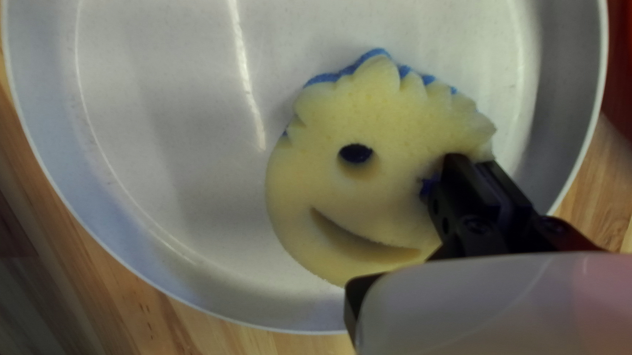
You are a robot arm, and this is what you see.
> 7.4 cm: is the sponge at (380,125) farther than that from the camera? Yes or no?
Yes.
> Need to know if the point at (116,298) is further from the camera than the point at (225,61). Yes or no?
Yes.
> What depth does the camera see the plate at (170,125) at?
The plate at (170,125) sits about 19.1 cm away.
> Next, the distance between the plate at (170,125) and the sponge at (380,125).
10.9 cm
